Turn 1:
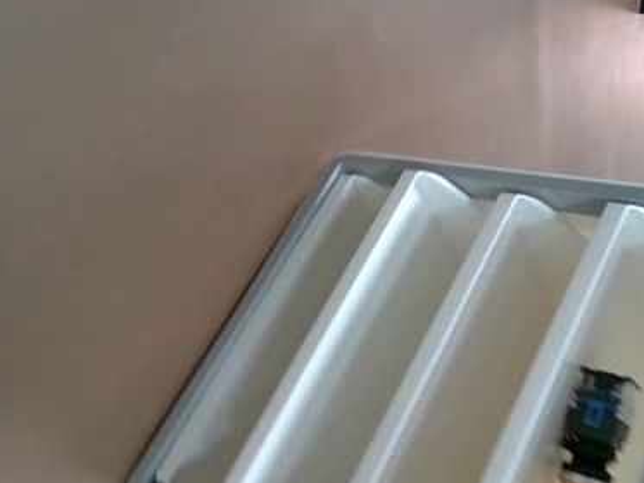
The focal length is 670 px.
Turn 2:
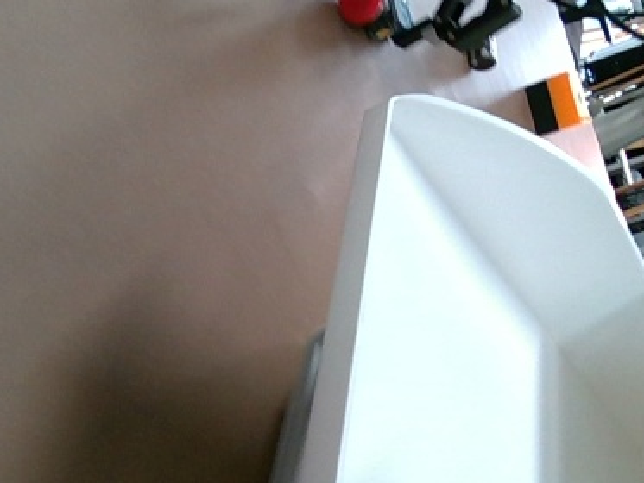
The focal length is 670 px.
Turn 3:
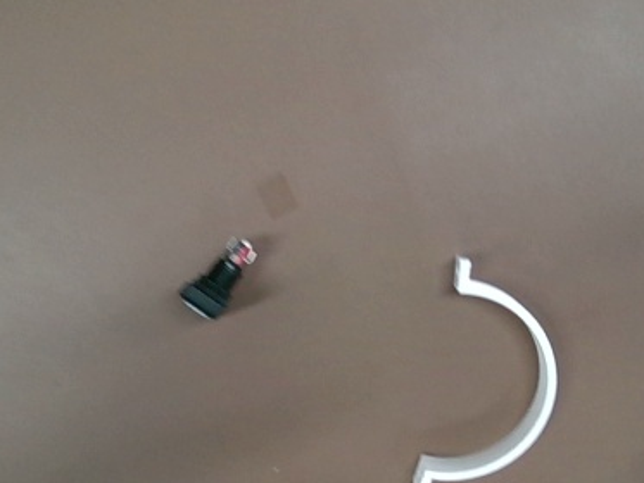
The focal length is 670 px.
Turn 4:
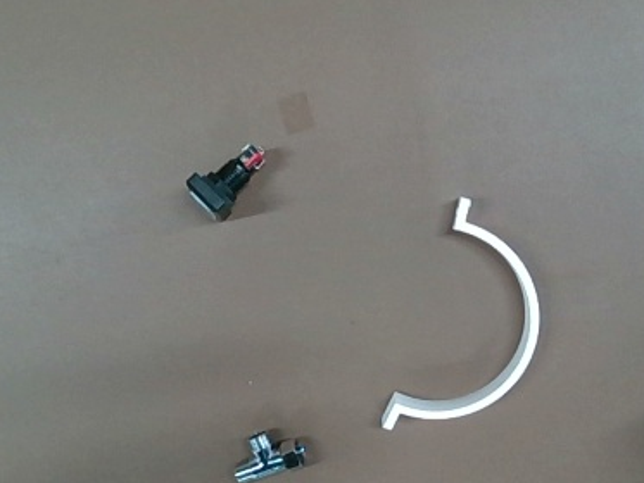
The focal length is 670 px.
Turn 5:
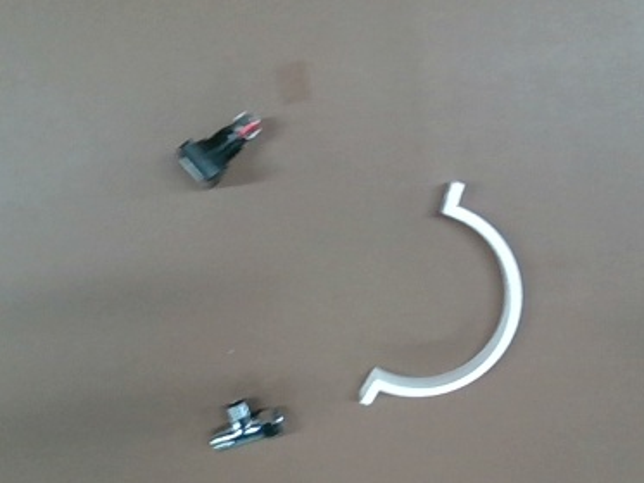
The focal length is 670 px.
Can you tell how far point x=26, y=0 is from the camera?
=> About 0.530 metres.
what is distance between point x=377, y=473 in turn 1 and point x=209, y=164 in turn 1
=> About 0.211 metres.
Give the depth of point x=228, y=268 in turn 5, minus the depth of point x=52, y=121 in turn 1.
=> 0.204 metres.
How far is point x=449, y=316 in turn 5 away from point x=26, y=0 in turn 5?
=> About 0.408 metres.
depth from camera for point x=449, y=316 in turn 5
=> About 0.542 metres.
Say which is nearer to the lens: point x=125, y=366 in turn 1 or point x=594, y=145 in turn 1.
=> Point x=125, y=366 in turn 1.
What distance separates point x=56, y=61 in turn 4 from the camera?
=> About 0.555 metres.
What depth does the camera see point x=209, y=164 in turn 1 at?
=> About 0.422 metres.
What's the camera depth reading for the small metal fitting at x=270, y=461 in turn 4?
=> About 0.535 metres.
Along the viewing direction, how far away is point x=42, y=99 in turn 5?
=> About 0.537 metres.
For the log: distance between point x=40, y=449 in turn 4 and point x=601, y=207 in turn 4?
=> About 0.507 metres.
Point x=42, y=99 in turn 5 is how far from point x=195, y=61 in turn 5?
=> About 0.124 metres.
